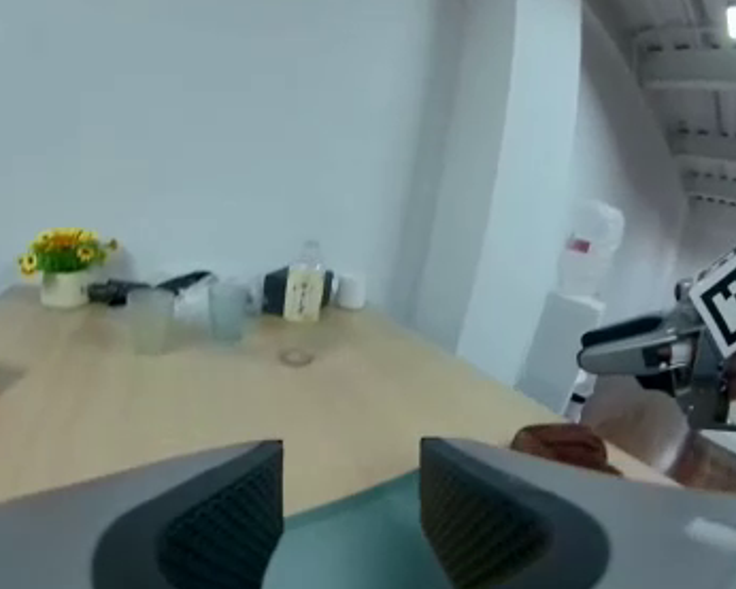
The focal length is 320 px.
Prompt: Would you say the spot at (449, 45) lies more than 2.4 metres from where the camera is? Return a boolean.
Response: false

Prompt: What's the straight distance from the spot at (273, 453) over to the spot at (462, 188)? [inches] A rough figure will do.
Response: Approximately 46 inches.

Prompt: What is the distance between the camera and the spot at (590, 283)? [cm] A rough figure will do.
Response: I'd estimate 147 centimetres.

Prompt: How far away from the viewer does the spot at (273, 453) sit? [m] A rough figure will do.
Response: Approximately 0.10 metres.

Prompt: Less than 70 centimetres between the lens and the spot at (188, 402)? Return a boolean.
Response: true

